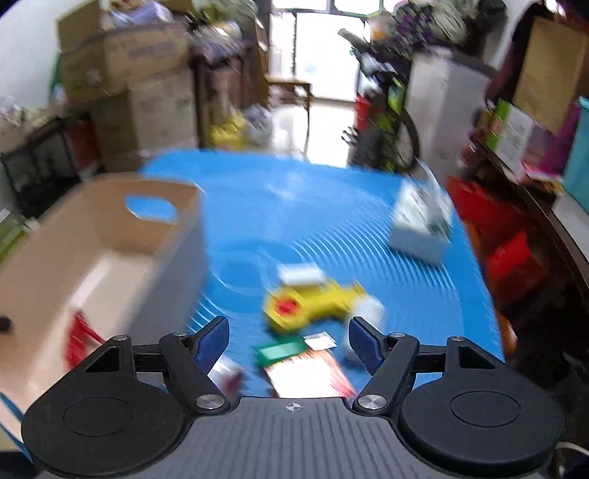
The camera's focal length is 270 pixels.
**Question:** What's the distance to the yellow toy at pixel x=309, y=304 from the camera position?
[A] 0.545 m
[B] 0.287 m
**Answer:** [B] 0.287 m

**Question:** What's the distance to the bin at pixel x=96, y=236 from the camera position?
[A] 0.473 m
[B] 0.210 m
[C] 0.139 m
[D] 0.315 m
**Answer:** [D] 0.315 m

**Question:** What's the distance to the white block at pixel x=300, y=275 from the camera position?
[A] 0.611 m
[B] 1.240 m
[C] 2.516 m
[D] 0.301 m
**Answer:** [D] 0.301 m

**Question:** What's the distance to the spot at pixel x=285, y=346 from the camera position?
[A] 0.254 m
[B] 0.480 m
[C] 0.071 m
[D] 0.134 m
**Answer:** [A] 0.254 m

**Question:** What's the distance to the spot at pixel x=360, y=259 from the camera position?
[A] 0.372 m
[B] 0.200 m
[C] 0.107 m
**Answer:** [A] 0.372 m

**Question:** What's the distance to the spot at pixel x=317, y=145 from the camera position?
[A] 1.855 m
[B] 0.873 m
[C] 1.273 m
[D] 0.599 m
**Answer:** [A] 1.855 m

